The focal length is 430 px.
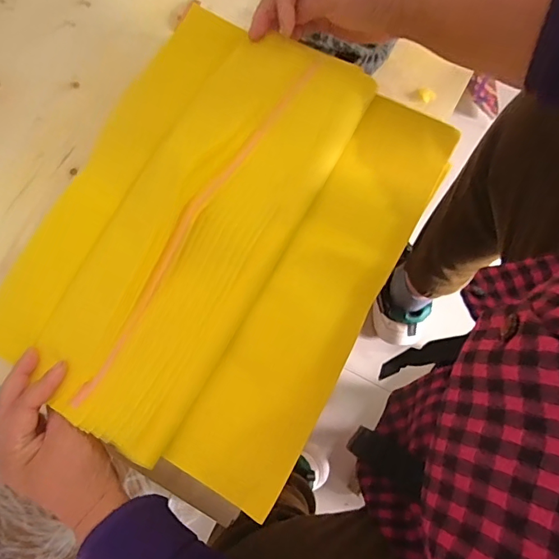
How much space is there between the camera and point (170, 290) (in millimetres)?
321

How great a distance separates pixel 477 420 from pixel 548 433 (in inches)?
1.61

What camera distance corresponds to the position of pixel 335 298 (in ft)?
1.15

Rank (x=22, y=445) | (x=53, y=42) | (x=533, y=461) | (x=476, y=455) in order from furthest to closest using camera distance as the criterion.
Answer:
1. (x=53, y=42)
2. (x=22, y=445)
3. (x=476, y=455)
4. (x=533, y=461)

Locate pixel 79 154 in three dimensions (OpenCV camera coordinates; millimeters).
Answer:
(-216, -130, 449)

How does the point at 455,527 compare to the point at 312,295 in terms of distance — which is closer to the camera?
the point at 455,527

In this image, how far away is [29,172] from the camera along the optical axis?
1.424 ft

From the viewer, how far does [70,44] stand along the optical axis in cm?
48.6

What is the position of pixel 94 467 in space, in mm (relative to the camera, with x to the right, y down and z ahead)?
(-135, 138, 285)

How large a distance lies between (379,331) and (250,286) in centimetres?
56.7

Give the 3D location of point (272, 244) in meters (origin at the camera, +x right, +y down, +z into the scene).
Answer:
(-0.008, -0.025, 0.345)

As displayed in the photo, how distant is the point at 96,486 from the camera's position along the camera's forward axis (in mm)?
277

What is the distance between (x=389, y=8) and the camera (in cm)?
37.7

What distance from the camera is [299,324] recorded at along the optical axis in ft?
1.13

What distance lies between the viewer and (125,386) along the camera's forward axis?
29.9cm

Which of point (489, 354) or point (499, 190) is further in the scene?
point (499, 190)

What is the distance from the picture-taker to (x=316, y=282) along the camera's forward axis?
350 millimetres

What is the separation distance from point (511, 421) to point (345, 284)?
154mm

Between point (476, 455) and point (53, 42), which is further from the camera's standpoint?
point (53, 42)

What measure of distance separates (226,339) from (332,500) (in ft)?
1.81

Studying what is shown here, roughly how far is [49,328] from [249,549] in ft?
0.82

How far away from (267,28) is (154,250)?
0.23 meters

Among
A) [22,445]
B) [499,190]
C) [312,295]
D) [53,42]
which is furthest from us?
[499,190]
